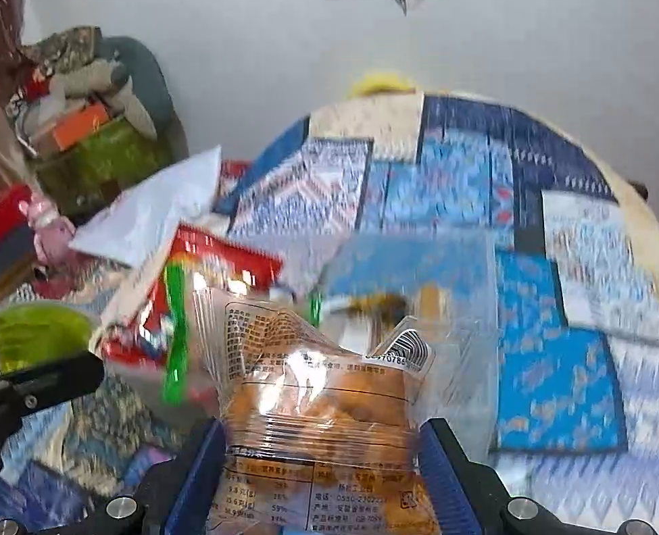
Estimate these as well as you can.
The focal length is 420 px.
The distance separating the surface at column 72, row 348 and the jelly cup at pixel column 38, row 338 is roughly 1.6 centimeters.
The estimated depth of the surface at column 157, row 232 from the camera is 90.8 centimeters.
Looking at the surface at column 526, row 431 and the jelly cup at pixel column 38, row 338, the camera sits closer to the jelly cup at pixel column 38, row 338.
Relative to the camera, the surface at column 200, row 94 sits at a depth of 156.3 centimeters.
